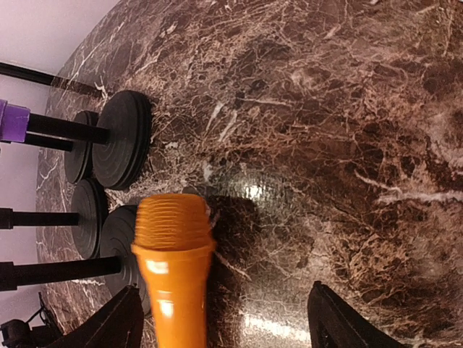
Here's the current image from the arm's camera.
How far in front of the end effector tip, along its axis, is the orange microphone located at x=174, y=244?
The orange microphone located at x=174, y=244 is 3.7 centimetres ahead.
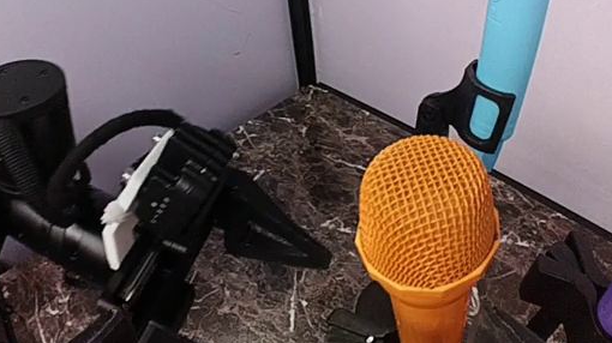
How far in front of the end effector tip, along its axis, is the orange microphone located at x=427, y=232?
The orange microphone located at x=427, y=232 is 2.5 centimetres ahead.
